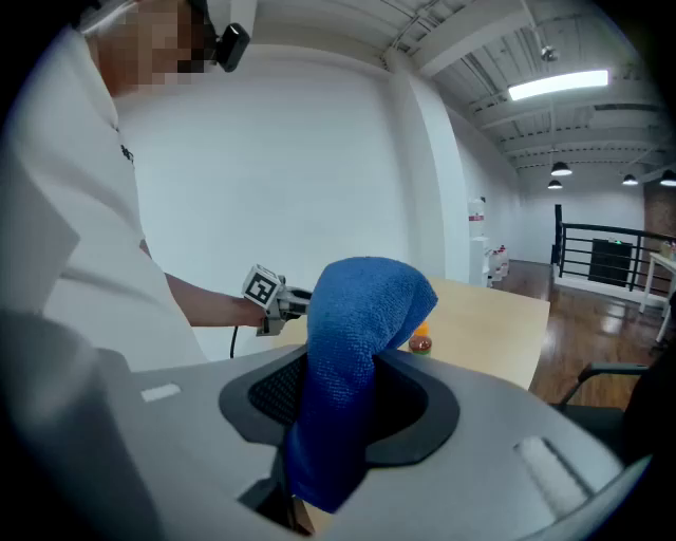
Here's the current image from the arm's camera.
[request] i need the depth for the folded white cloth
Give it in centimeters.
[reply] I don't see a folded white cloth.
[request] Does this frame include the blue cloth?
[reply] Yes.
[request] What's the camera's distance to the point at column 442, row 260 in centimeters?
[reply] About 121.5cm.
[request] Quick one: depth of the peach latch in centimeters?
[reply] I can't answer that: there isn't a peach latch in the photo.
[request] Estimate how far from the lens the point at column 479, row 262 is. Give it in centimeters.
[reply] About 184.5cm.
